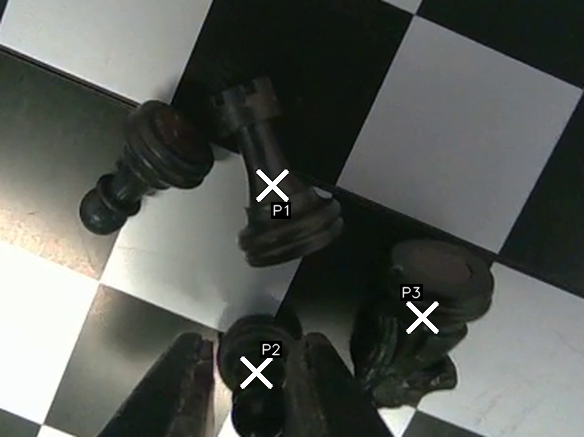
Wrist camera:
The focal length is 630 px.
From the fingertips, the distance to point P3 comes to 2.7 centimetres.
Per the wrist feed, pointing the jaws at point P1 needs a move up.
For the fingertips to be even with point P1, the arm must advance 1.3 centimetres.
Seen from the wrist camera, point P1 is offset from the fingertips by 0.2 centimetres right.
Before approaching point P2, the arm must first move 0.0 centimetres left and 0.4 centimetres down.
